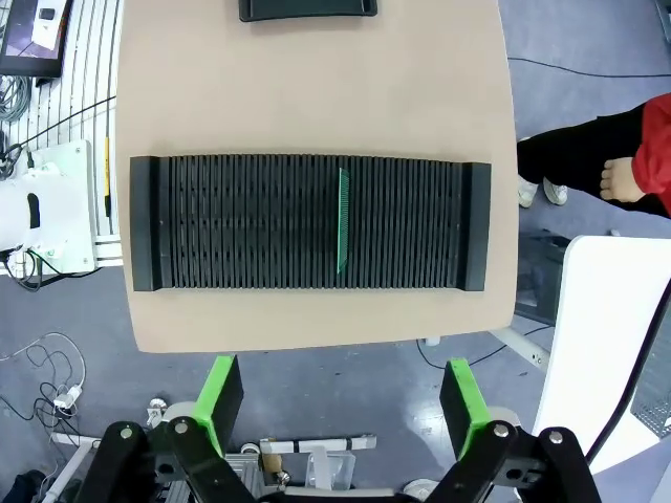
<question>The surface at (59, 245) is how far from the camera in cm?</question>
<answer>57.6 cm.</answer>
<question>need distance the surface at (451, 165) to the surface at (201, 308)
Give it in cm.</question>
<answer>40.7 cm.</answer>
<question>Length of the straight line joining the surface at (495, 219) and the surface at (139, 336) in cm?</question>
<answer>57.2 cm.</answer>
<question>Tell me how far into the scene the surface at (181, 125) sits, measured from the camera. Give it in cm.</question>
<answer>46.6 cm.</answer>
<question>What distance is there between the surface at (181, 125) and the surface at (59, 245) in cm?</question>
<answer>36.8 cm.</answer>
